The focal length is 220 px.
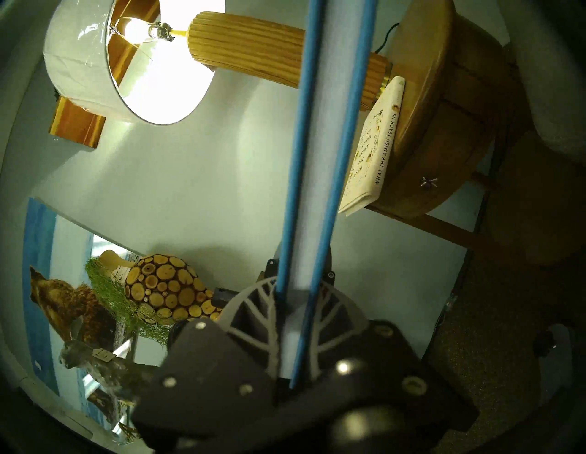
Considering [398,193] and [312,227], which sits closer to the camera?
[312,227]

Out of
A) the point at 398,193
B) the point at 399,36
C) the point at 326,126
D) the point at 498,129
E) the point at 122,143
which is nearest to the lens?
the point at 326,126

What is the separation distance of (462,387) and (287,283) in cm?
93.8

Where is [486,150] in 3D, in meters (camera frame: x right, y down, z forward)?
(0.266, -0.097, 0.258)

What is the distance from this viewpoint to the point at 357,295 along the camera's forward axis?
83.0 centimetres

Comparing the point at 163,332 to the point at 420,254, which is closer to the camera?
the point at 163,332

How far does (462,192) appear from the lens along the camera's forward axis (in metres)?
0.800

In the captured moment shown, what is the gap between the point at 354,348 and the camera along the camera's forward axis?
69 millimetres

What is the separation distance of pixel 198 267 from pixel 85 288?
0.543 m

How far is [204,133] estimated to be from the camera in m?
0.795

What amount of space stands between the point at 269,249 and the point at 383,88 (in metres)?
0.601

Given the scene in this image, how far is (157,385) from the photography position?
0.052 metres

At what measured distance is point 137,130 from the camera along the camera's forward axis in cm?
79.8

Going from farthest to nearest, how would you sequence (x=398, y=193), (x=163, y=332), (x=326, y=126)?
(x=163, y=332)
(x=398, y=193)
(x=326, y=126)

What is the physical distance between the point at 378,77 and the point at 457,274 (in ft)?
2.712

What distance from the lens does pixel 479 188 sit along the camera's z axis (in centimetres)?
79.8

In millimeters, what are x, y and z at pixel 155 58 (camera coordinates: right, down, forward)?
(-457, -561, 648)

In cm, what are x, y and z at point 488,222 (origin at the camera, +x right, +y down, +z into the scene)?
(76.0, -0.2, 74.6)

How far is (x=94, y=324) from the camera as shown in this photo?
0.760m

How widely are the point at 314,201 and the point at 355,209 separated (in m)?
0.256

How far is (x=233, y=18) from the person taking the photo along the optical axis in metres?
0.392

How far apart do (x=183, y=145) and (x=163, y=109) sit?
22.2 centimetres

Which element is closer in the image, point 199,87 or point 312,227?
point 312,227
